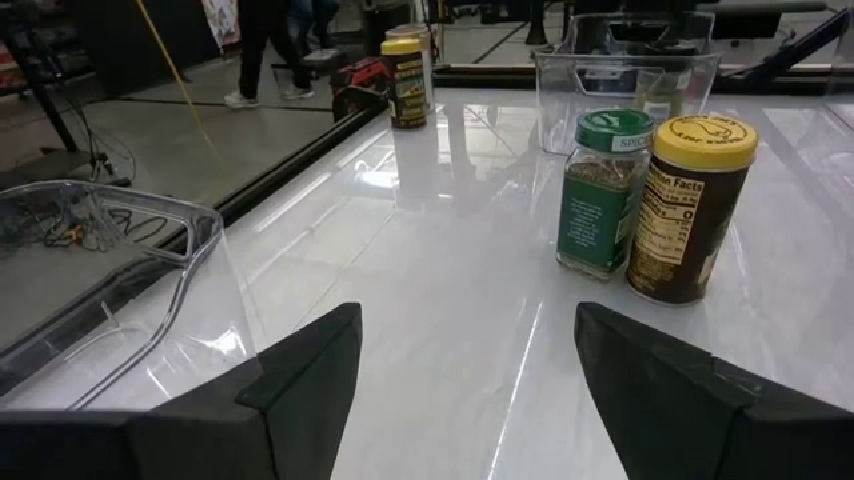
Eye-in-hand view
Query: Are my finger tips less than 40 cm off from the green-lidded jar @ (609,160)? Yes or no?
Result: yes
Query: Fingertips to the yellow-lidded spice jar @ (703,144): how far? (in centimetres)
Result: 18.6
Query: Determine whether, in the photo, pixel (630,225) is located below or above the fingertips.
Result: above
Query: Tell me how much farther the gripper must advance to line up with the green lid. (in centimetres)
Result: 15.6
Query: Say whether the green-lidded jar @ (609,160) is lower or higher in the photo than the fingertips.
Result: higher
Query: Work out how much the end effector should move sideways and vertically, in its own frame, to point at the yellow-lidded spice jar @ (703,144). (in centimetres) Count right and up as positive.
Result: 13.0, 2.9
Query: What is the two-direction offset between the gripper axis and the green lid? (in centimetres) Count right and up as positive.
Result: 9.5, 3.3
